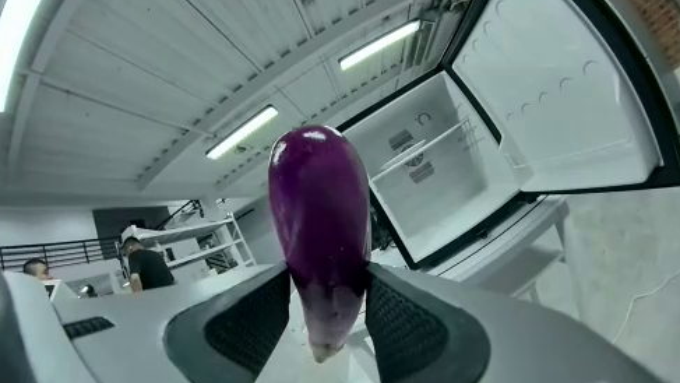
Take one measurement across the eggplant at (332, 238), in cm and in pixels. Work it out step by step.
Actual size ~ 4.2 cm
Endpoints: (283, 250), (368, 230)
Size in pixels = sqrt((368 - 283)**2 + (250 - 230)**2) = 87 px
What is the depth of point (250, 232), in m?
5.428
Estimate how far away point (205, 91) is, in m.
2.138
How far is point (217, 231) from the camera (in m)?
3.750
